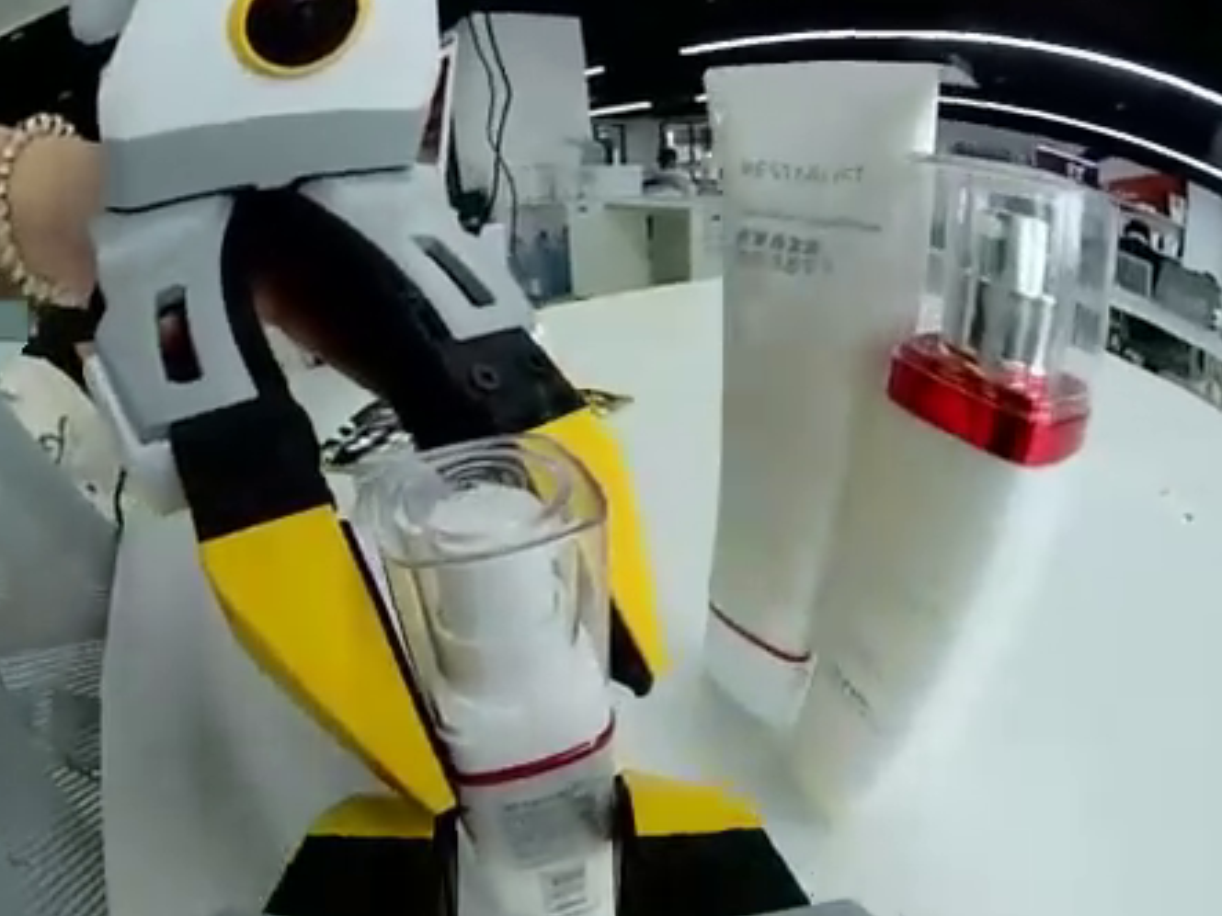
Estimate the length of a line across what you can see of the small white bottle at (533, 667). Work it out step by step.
True size ≈ 2.8 cm
Endpoints: (428, 703), (605, 643)
Size in pixels = √((605 − 428)² + (703 − 643)²) = 187 px
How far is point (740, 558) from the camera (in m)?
0.158
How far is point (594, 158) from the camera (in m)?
3.684
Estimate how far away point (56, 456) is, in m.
0.527
